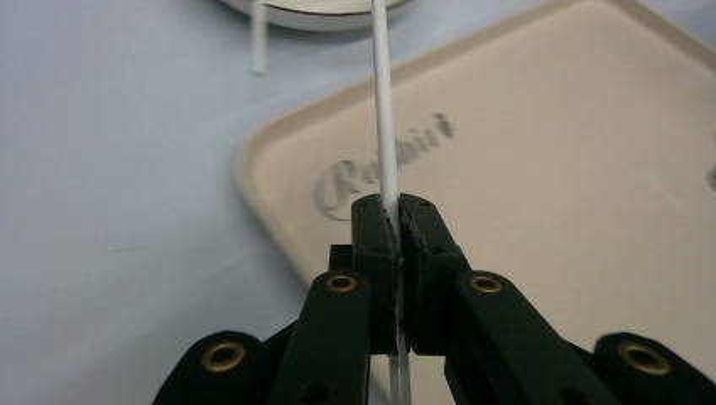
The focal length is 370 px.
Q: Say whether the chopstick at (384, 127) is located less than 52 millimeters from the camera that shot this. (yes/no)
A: No
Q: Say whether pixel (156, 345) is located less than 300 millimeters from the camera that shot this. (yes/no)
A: Yes
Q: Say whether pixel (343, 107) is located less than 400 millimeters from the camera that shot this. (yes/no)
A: Yes
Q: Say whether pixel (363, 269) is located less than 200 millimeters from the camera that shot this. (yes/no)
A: Yes
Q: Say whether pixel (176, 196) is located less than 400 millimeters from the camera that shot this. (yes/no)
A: Yes
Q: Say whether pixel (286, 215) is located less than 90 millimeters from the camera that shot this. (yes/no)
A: No
